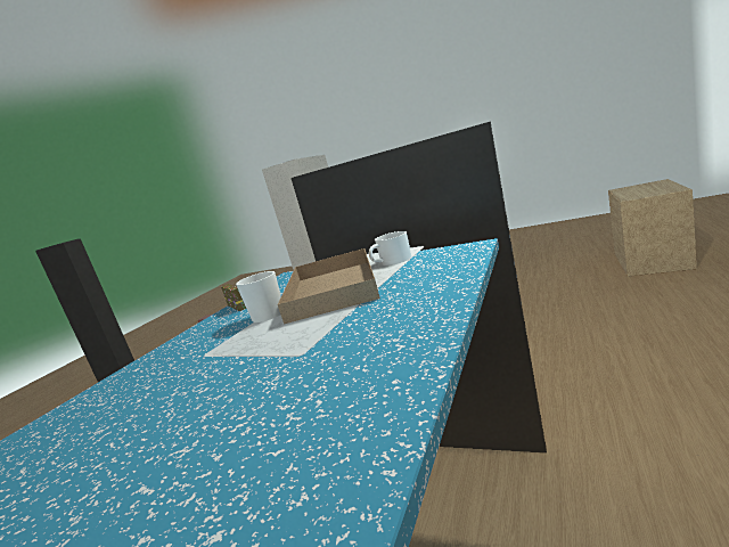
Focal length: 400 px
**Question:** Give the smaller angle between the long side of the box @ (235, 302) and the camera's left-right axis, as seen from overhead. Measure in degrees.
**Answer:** 55

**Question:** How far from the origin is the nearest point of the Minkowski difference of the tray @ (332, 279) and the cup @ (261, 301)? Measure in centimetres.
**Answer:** 1

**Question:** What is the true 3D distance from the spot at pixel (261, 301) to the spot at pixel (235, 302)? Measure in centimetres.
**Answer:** 20

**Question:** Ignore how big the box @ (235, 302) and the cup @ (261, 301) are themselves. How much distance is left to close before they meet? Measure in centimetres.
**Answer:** 10

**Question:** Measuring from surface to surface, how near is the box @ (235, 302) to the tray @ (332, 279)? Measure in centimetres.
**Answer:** 13

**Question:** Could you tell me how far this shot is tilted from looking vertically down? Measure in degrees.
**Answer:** 76

